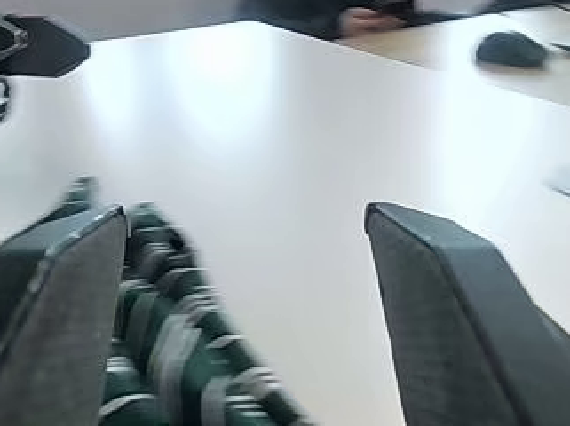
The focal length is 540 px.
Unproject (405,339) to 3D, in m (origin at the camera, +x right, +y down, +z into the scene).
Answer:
(0.018, 0.019, 0.084)

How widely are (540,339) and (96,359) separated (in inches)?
2.42

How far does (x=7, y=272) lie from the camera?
65mm

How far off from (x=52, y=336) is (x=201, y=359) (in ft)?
0.515

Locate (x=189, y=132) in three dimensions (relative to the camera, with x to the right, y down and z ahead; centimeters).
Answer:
(-8.8, -7.4, 48.3)

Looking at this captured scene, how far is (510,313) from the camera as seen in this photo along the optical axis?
6.5 cm

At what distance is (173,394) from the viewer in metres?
0.202

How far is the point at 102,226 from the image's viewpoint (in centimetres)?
8.5

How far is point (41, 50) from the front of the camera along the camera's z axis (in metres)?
0.327

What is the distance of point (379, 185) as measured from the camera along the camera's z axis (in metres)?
0.384

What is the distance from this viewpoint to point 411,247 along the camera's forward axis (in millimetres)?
82

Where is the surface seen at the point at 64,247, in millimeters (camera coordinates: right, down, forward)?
(-30, 5, 72)

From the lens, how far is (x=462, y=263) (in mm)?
72

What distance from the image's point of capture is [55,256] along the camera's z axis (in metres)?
0.069

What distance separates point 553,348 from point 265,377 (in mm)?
164
